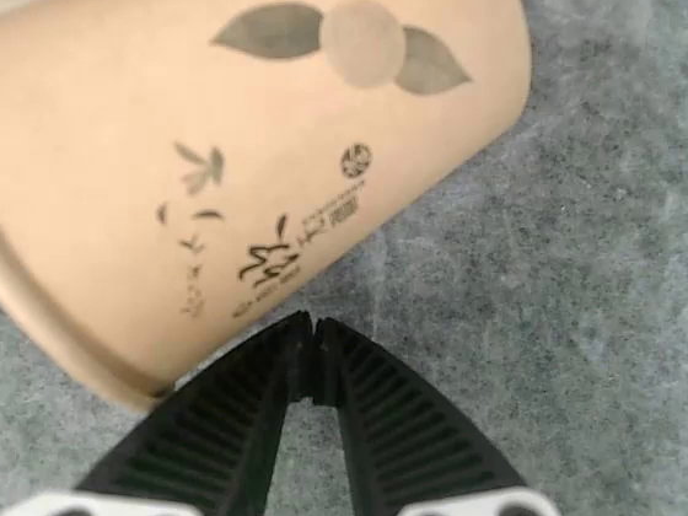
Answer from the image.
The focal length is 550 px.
what depth is the point at [643, 422] at
Use m. No need to be exact.
Answer: 0.14 meters
Is the point at [657, 119] nearer than 0.28 meters to the camera or not? (Y/N)
Answer: Y
Report the point-to-point distance between the point at [657, 119] and the point at [413, 342]. Use m. No need to be exact.
Answer: 0.09 meters
Where along the depth axis is the point at [656, 55], counting from the camera in m? No need to be exact.
Answer: 0.15 meters
